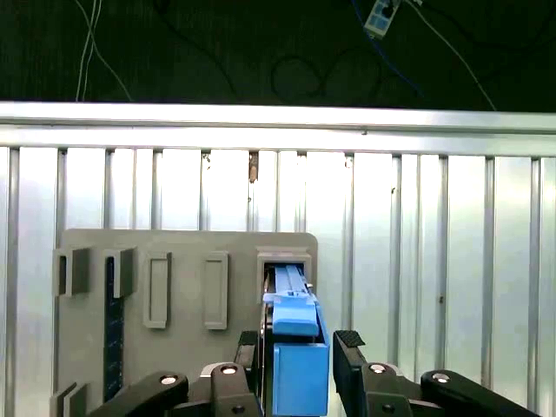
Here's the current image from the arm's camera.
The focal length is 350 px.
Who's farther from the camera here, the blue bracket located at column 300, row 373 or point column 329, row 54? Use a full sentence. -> Checking the blue bracket located at column 300, row 373 against point column 329, row 54, the farther from the camera turns out to be point column 329, row 54.
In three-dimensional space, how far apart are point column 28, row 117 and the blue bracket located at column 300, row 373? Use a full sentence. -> In the real scene, point column 28, row 117 and the blue bracket located at column 300, row 373 are separated by 30.2 centimetres, point to point.
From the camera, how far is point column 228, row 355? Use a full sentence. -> In camera coordinates, point column 228, row 355 has a depth of 27.6 centimetres.
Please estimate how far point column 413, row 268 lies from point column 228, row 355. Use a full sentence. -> Measured point to point, point column 413, row 268 and point column 228, row 355 are 16.8 centimetres apart.
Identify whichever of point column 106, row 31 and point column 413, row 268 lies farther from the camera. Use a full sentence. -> Of point column 106, row 31 and point column 413, row 268, the more distant from the viewpoint is point column 106, row 31.
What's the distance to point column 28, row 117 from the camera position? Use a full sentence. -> Along the camera's viewing axis, point column 28, row 117 is 28.5 centimetres out.
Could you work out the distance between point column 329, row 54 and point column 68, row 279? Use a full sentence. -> The vector from point column 329, row 54 to point column 68, row 279 has a length of 109.5 centimetres.
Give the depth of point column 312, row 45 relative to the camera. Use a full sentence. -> The distance from the camera to point column 312, row 45 is 112.8 centimetres.
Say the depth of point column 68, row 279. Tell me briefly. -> Point column 68, row 279 sits 25.4 centimetres from the camera.
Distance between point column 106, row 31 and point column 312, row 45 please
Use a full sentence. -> Point column 106, row 31 and point column 312, row 45 sit about 68.4 centimetres from each other.
